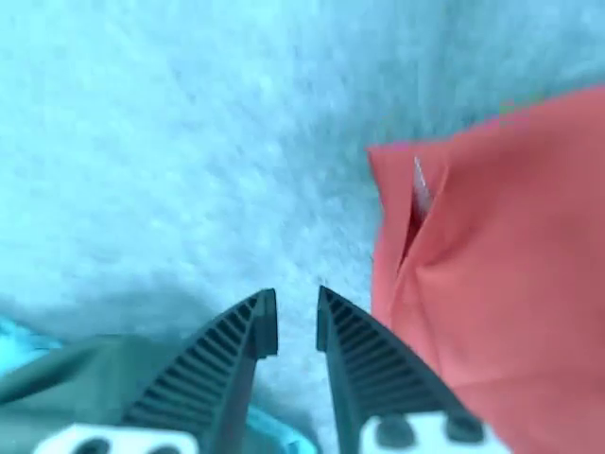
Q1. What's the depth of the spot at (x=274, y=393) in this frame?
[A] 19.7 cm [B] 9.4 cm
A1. [A] 19.7 cm

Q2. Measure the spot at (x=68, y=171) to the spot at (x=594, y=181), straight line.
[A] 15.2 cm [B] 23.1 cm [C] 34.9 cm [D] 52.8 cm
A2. [B] 23.1 cm

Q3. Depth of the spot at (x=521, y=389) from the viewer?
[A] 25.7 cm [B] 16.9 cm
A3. [B] 16.9 cm

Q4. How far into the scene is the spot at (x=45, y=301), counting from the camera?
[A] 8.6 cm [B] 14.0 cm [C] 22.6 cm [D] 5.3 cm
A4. [C] 22.6 cm

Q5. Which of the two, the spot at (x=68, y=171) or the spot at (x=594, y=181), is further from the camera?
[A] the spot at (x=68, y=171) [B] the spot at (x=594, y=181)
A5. [A] the spot at (x=68, y=171)

